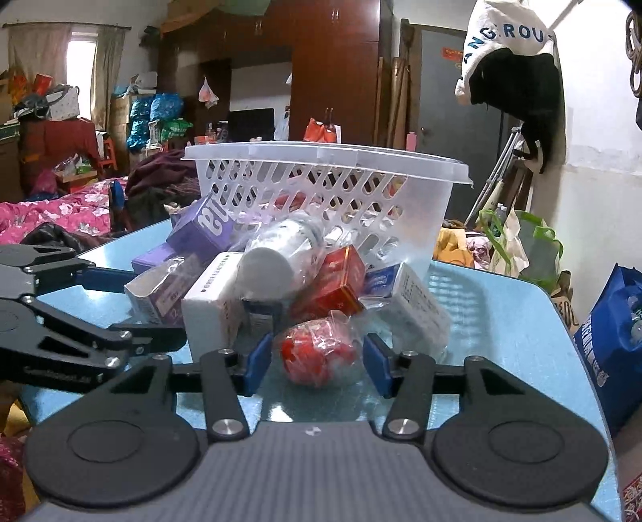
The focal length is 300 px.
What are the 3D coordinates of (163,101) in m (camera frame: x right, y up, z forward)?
(-1.670, 1.799, 2.567)

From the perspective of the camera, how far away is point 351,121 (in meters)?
2.285

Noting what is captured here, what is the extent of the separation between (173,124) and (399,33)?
99.96 inches

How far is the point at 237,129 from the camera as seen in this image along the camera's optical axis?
2.974m

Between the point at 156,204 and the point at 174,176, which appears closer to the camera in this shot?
the point at 156,204

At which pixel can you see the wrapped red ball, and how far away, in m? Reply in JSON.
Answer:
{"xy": [315, 355], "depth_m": 0.131}

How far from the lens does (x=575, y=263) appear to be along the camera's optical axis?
72.9 centimetres

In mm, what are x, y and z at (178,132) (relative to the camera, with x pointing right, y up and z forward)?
(-1498, 1458, 2748)

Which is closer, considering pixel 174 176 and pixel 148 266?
pixel 148 266

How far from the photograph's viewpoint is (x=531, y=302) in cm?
27.0

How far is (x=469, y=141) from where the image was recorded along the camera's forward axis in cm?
224.2

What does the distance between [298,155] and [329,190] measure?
37 mm

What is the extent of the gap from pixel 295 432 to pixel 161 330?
0.441ft

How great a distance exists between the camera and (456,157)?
2.347 metres

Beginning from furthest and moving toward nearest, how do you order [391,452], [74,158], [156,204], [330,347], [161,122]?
[161,122] > [74,158] > [156,204] > [330,347] > [391,452]

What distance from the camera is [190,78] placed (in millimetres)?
2684

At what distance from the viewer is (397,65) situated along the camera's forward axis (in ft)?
7.472

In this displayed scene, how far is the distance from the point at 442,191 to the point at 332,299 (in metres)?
0.119

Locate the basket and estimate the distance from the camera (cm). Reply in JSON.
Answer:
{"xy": [416, 214], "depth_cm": 22.2}
